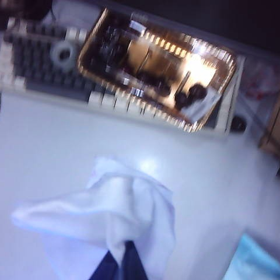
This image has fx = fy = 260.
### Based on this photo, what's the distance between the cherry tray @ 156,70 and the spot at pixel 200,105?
92 mm.

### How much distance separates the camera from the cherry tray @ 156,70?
429 mm.

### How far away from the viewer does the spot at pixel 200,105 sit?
409 mm.

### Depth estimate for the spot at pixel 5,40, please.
502 mm.

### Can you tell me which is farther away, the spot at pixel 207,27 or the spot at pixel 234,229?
The spot at pixel 234,229.

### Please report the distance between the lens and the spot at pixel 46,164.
466 mm.

